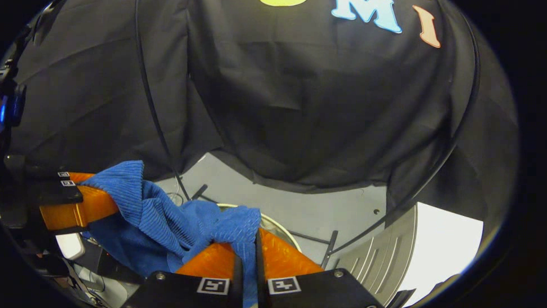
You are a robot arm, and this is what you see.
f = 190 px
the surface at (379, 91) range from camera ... 678 mm.
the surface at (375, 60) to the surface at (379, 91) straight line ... 162 mm.
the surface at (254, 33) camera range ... 656 mm.
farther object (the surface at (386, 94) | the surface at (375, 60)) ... The surface at (386, 94).
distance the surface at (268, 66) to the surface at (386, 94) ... 566 mm.
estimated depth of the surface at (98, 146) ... 568 mm.
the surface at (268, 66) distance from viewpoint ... 730 mm.
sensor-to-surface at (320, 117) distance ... 808 mm.
